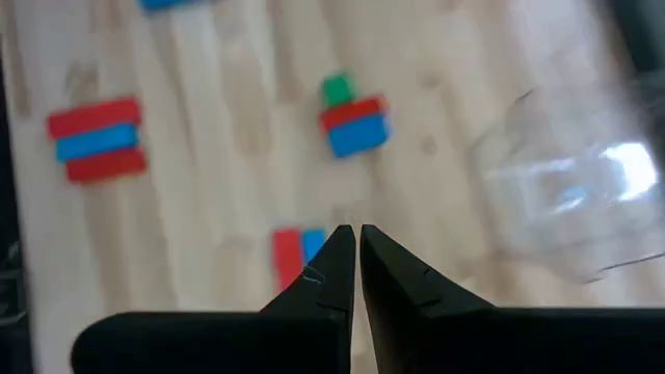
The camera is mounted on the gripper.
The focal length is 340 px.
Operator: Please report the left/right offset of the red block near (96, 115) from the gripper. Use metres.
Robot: Left: 0.256 m
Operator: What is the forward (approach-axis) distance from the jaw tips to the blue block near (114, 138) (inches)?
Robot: About 9.7 in
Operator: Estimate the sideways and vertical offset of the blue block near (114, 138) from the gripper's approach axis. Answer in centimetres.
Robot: Left: 23.5 cm, down: 2.2 cm
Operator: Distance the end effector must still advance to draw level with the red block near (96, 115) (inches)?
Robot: About 10.1 in
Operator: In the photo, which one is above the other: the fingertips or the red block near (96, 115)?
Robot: The red block near (96, 115)
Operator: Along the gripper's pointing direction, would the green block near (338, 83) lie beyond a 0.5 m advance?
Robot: Nope
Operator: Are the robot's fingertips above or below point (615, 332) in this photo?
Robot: Above
